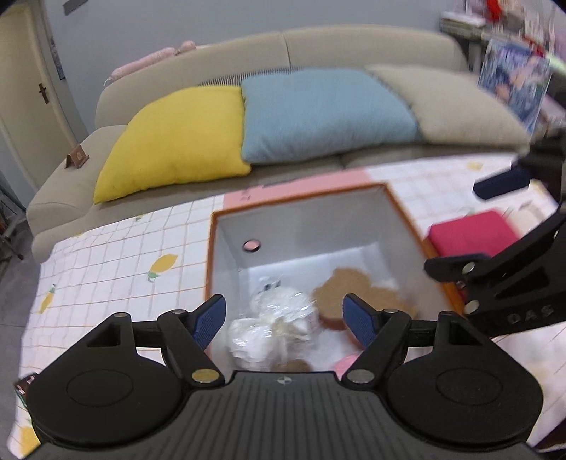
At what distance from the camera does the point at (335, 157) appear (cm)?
Its depth is about 58 cm.

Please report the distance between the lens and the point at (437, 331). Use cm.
Estimated at 8 cm.

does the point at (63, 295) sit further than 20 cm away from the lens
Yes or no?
Yes

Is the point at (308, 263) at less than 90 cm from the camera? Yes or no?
Yes

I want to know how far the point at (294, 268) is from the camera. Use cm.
About 37 cm from the camera.

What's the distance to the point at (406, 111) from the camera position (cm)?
Looks like 53 cm.

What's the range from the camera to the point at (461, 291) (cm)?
18 cm from the camera.

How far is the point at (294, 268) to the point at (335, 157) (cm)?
Roughly 33 cm in a straight line.

